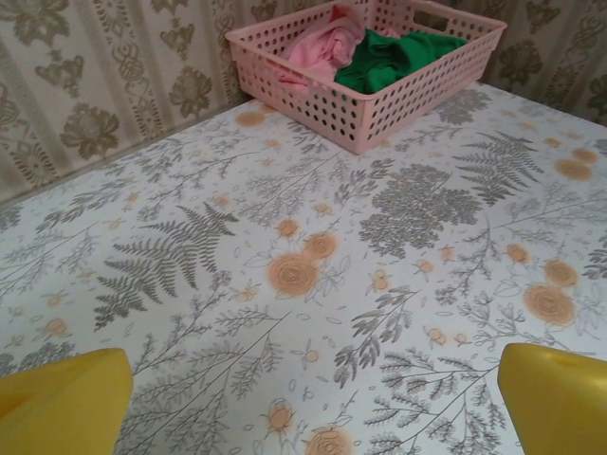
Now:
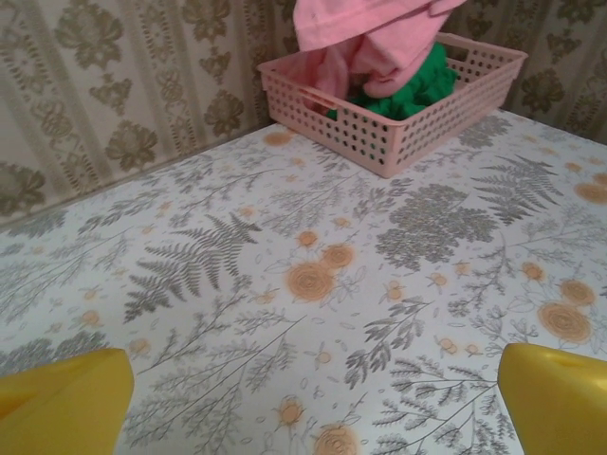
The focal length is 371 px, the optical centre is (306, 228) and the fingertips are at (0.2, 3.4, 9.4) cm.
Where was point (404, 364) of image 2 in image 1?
[394, 358]
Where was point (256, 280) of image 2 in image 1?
[236, 275]
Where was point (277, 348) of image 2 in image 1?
[262, 349]
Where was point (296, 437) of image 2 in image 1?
[287, 443]
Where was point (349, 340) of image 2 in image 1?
[337, 336]
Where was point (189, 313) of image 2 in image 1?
[165, 315]
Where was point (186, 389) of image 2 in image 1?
[167, 399]
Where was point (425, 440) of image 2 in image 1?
[418, 436]
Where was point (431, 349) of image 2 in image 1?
[420, 340]
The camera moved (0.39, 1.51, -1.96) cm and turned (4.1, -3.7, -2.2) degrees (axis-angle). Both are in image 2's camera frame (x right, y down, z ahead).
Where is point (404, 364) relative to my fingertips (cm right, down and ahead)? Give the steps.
Same point in image 1: (394, 358)
Lens distortion: small
Corrected for the turn = (394, 358) rotated by (-4.1, 3.7, 2.2) degrees = (417, 395)
Shift in y = 395 − 364 = 31 px
Pixels from centre = 395 − 228 = 167 px
Depth = (focal length × move down − pixels from centre × move ahead) ÷ shift = (371 × 1.51 − 167 × (-1.96)) ÷ 31 = (560.21 − (-327.32)) ÷ 31 = 887.53 ÷ 31 = 28.6 cm
Right of the camera = (x − centre x) × depth ÷ focal length = (404 − 306) × 28.6 ÷ 371 = 7.6 cm
Down from the camera = (y − centre y) × depth ÷ focal length = (364 − 228) × 28.6 ÷ 371 = 10.5 cm
From the fingertips = (right, down, depth) − fingertips = (7.6, 10.5, 28.6) − (0.2, 3.4, 9.4) = (7.4, 7.1, 19.2) cm
Between the fingers? no
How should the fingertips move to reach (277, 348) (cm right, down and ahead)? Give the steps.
Same point in image 1: (262, 349)
Lens distortion: small
Corrected for the turn = (262, 349) rotated by (-4.1, 3.7, 2.2) degrees = (280, 377)
Shift in y = 377 − 348 = 29 px
Pixels from centre = 377 − 228 = 149 px
Depth = (focal length × move down − pixels from centre × move ahead) ÷ shift = (371 × 1.51 − 149 × (-1.96)) ÷ 29 = (560.21 − (-292.04)) ÷ 29 = 852.25 ÷ 29 = 29.4 cm
Right of the camera = (x − centre x) × depth ÷ focal length = (277 − 306) × 29.4 ÷ 371 = -2.3 cm
Down from the camera = (y − centre y) × depth ÷ focal length = (348 − 228) × 29.4 ÷ 371 = 9.5 cm
From the fingertips = (right, down, depth) − fingertips = (-2.3, 9.5, 29.4) − (0.2, 3.4, 9.4) = (-2.5, 6.1, 20.0) cm
Between the fingers? no
